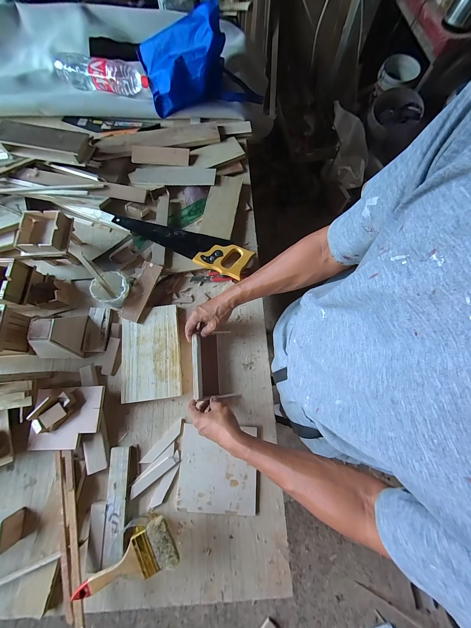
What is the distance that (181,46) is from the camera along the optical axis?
0.716 metres

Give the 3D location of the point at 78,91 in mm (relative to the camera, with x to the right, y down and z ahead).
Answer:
(-572, -809, 823)

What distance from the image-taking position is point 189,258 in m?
0.633

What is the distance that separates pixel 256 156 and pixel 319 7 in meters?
0.982

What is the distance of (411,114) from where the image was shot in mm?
1475

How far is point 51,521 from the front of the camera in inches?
19.27

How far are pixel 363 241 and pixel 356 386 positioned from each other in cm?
19.2

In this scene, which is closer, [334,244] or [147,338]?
[334,244]

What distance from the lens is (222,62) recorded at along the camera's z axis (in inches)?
30.38

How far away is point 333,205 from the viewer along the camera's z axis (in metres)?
1.645

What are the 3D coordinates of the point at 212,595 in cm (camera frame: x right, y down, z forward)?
(-4.6, 56.9, 45.8)

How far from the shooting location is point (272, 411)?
549 millimetres

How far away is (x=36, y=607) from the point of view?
0.452 meters

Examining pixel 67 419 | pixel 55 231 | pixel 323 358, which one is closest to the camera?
pixel 323 358

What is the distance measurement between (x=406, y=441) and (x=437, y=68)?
234.1cm

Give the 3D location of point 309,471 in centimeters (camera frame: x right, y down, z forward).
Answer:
(10.8, 23.1, 33.3)

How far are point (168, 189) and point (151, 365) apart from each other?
0.541 metres

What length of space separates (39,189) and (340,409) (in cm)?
96.9

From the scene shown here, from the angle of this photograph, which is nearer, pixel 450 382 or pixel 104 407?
pixel 450 382

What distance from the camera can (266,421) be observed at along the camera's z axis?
54.3 centimetres

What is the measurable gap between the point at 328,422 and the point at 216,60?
3.491ft

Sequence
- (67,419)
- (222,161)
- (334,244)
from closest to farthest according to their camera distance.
(334,244)
(67,419)
(222,161)

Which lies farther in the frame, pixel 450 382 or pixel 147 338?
pixel 147 338
